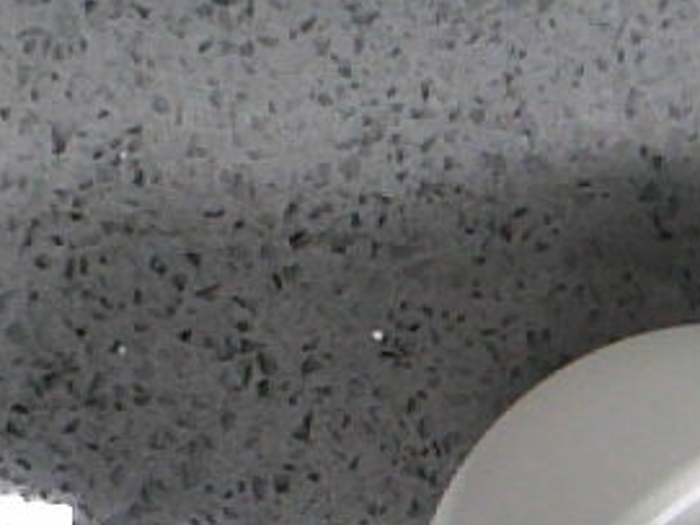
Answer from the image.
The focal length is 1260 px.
Given the point at (662, 371) and the point at (551, 484), return the one closer to the camera.
I'd say the point at (551, 484).
Report the depth value at the point at (40, 345). Answer in centimetres. No need to be exact.
The camera is 18 cm from the point at (40, 345).
Give me the range from the camera to the point at (541, 303). Answer in centimetres. No need to be exact.
The point at (541, 303) sits about 18 cm away.
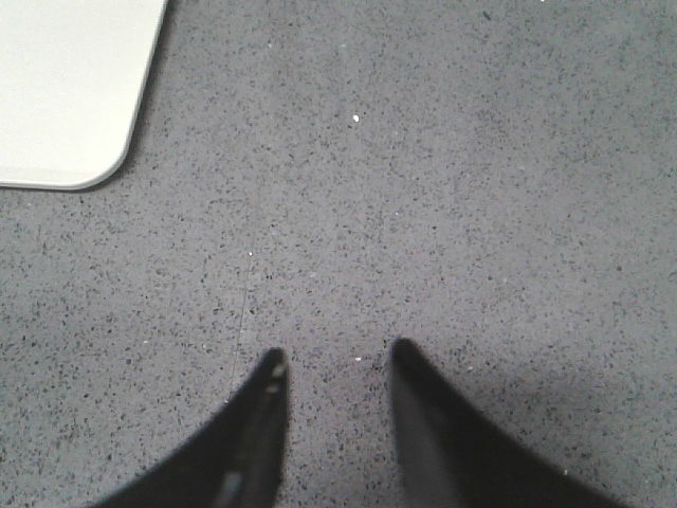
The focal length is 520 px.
Report the depth value at the point at (284, 30). Answer in centimetres. No need to be exact.
The camera is 43 cm from the point at (284, 30).
Give me the range from the camera to the point at (437, 196). Answer in centimetres. No need to be exact.
The point at (437, 196) sits about 36 cm away.
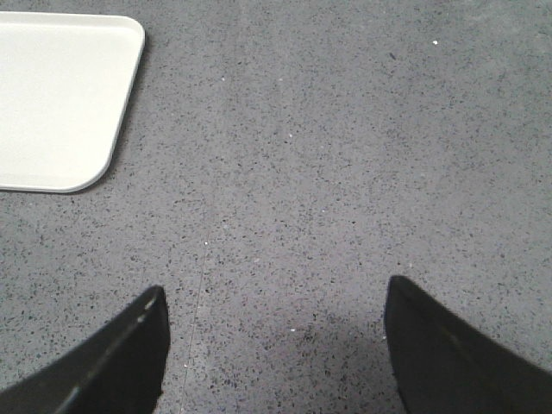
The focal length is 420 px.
Report the depth value at the point at (166, 309). Answer in centimetres. No need to be exact.
The camera is 11 cm from the point at (166, 309).
Give me the range from the camera to the point at (208, 178). Answer in centimetres. No need to be exact.
The point at (208, 178) sits about 37 cm away.
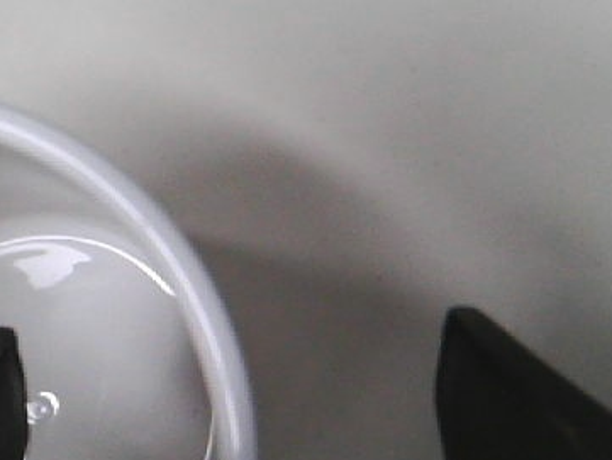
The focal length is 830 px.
Report the depth value at the point at (546, 175). Answer in centimetres. No need to be exact.
The camera is 19 cm from the point at (546, 175).
Give me the range from the camera to the point at (304, 106). Answer in centimetres. No need to be exact.
The point at (304, 106) sits about 19 cm away.
